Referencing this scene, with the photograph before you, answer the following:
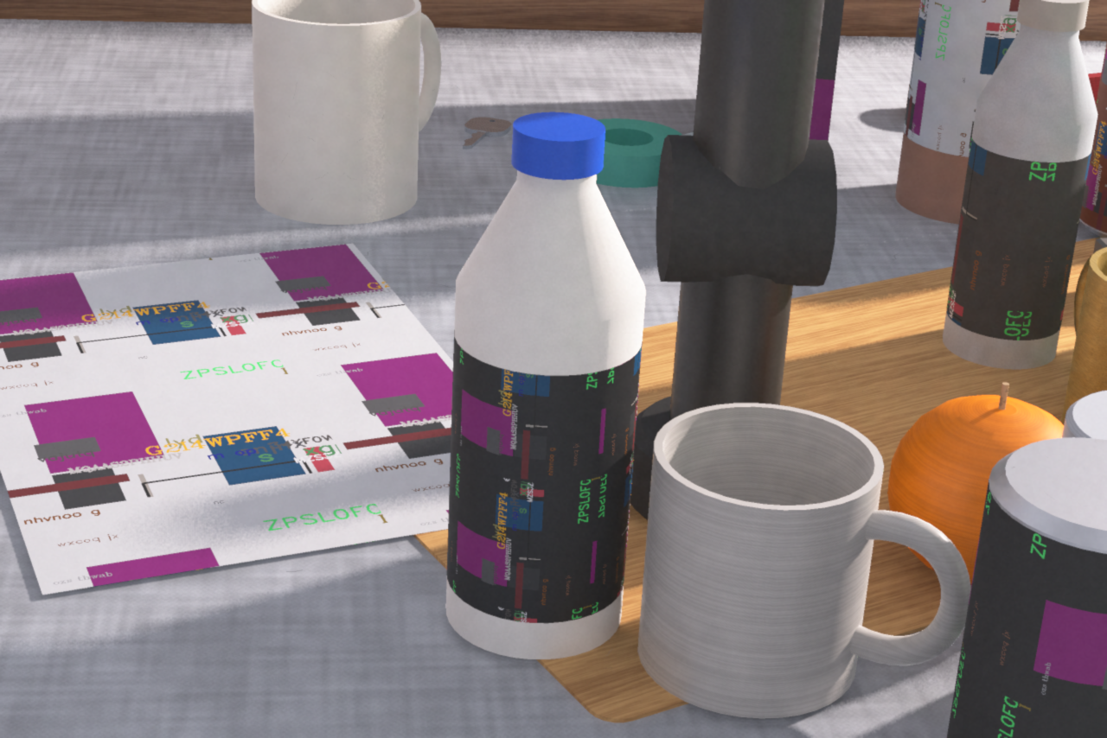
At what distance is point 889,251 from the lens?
106.5 cm

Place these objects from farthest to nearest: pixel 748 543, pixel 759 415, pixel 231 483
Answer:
pixel 231 483, pixel 759 415, pixel 748 543

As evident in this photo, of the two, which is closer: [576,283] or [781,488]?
[576,283]

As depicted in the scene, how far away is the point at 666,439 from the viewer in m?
0.673

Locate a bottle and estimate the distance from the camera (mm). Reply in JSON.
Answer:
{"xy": [544, 406], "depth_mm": 644}

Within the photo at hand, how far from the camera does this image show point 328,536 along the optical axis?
0.756 meters

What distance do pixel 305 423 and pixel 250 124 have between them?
41.1 cm

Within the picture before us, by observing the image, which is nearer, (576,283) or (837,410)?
(576,283)

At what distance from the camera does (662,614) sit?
665mm

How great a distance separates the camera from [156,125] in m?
1.194

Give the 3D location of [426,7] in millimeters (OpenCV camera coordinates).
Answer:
(-91, -261, 1417)

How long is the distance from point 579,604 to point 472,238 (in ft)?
1.320

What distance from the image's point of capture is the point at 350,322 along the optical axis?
3.080 ft

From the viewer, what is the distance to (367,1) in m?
1.093

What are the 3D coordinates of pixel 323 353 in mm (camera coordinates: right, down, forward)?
(-106, -7, 906)

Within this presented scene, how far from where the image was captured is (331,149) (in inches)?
40.98

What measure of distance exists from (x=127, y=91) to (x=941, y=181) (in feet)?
1.697

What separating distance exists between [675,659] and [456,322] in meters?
0.136
